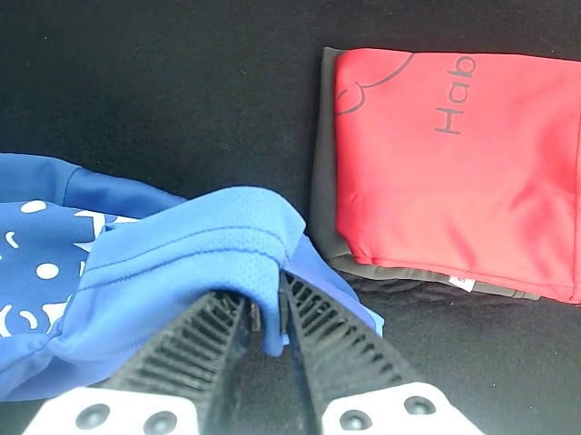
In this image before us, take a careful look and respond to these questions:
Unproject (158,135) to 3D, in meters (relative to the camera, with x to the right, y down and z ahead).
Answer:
(-0.092, -0.053, 0.266)

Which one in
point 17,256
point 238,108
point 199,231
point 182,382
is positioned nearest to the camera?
point 182,382

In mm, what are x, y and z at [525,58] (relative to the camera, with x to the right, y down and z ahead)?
(140, -99, 256)

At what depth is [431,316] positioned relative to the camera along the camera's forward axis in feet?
0.91

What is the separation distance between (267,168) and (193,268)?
6.13 inches

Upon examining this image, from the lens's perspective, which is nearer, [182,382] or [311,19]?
[182,382]

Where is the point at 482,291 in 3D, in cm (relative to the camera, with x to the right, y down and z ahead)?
(11.3, 4.6, 25.5)

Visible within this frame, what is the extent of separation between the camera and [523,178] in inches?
9.57

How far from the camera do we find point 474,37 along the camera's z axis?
29.5cm

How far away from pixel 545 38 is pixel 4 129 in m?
0.38

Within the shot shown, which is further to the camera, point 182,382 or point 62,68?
point 62,68

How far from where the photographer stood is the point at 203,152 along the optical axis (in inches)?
10.55

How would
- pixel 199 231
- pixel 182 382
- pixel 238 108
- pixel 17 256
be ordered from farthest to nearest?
1. pixel 238 108
2. pixel 17 256
3. pixel 199 231
4. pixel 182 382

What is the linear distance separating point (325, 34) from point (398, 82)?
0.227 ft

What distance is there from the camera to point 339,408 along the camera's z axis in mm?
75

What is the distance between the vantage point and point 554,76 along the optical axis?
25.5cm

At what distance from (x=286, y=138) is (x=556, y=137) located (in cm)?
16.6

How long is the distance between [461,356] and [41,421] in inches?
10.34

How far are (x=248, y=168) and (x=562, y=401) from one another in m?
0.27

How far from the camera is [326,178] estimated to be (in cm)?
25.6

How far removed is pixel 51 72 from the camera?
261mm

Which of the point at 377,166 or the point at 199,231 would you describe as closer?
the point at 199,231

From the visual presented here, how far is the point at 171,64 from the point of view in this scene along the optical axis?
0.885 ft
